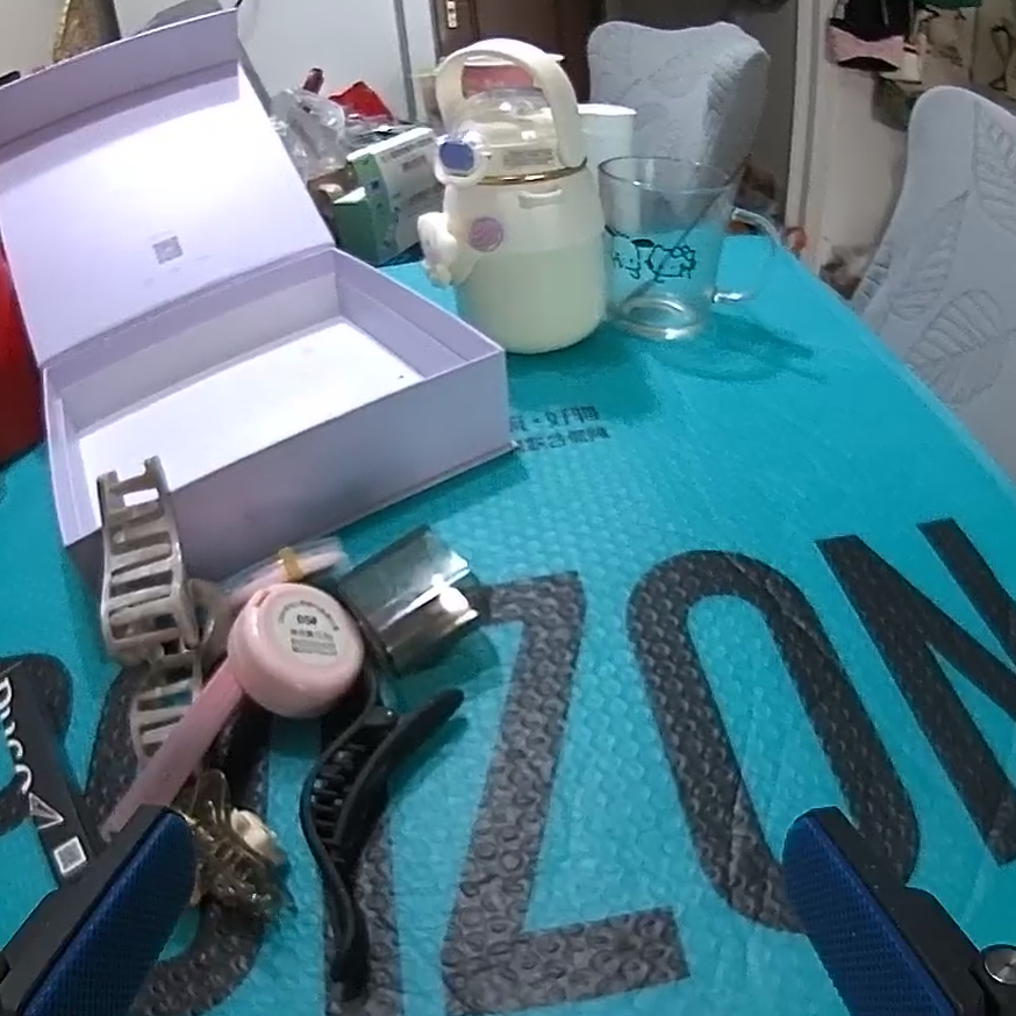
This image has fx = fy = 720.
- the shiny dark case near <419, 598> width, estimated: 45 millimetres
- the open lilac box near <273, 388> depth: 428 millimetres
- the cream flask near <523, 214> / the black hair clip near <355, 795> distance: 310 millimetres
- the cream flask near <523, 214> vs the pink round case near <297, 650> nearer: The pink round case
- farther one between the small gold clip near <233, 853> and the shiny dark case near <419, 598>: The shiny dark case
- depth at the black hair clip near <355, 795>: 221 millimetres
